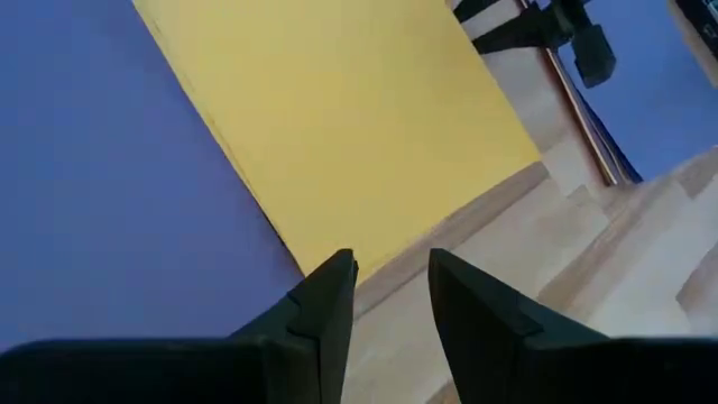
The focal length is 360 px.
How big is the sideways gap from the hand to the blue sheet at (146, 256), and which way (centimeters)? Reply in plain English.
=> To line the gripper up with the blue sheet at (146, 256), it needs to move 13.4 cm to the left.
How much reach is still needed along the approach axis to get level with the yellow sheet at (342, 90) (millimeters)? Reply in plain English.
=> The approach depth from the fingertips to the yellow sheet at (342, 90) is about 194 mm.
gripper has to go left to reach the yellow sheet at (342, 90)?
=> yes
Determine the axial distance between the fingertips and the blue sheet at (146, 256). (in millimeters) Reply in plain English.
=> Along the tool axis, the blue sheet at (146, 256) sits beyond the tool tip by 88 mm.
